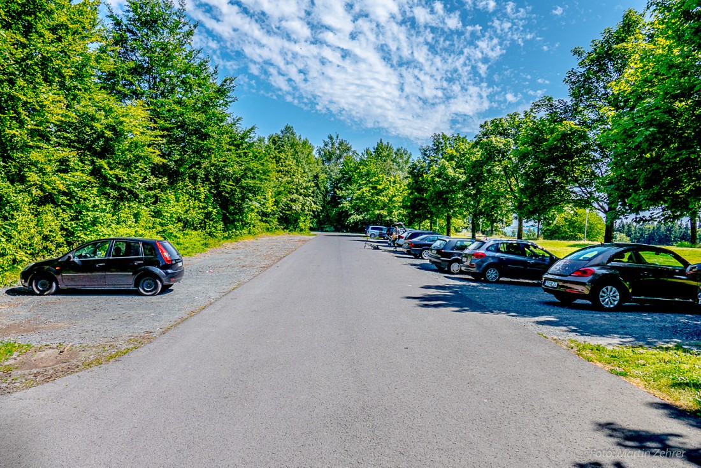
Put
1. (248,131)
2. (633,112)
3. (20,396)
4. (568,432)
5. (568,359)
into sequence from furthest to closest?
(248,131), (633,112), (568,359), (20,396), (568,432)

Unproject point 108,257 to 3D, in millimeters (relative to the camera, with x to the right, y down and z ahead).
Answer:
(-6786, 653, 10016)

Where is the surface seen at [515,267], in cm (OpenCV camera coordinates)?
(636, 129, 1373)

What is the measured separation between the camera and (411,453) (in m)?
3.04

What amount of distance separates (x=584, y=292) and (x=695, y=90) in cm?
616

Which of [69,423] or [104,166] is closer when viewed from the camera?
[69,423]

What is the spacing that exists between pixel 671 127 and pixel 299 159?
224 feet

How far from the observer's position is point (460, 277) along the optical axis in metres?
15.3

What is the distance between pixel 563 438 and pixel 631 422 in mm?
938

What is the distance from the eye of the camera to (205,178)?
98.9ft

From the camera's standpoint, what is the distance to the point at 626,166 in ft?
39.2

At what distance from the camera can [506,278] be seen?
604 inches

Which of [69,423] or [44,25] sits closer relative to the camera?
[69,423]

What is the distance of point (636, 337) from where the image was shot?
6.64 meters

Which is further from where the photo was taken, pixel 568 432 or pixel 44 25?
pixel 44 25

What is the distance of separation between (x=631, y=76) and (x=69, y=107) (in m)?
22.9

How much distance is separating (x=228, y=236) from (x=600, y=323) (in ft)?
106

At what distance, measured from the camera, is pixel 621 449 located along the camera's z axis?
10.4 ft

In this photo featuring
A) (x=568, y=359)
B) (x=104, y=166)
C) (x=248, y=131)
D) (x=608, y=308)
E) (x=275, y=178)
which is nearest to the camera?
(x=568, y=359)

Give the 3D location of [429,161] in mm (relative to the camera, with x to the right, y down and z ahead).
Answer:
(9668, -8885, 43844)

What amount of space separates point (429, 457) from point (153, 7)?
3149 cm

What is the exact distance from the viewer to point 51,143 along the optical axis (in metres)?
13.6

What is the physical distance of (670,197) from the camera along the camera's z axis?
11.1 meters
